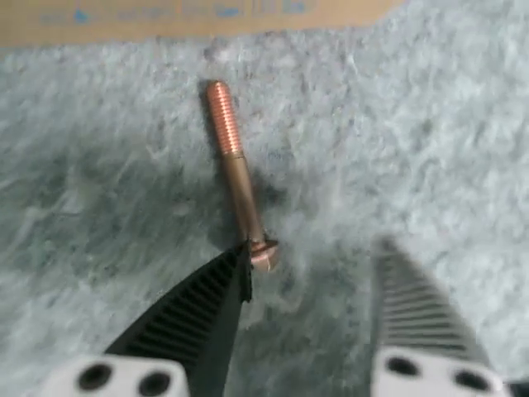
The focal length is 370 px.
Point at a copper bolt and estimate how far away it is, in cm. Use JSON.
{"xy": [219, 97], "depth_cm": 14.1}
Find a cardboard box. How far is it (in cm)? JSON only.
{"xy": [30, 22], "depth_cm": 11.6}
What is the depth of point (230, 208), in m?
0.15
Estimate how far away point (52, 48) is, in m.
0.14
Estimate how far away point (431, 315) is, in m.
0.09
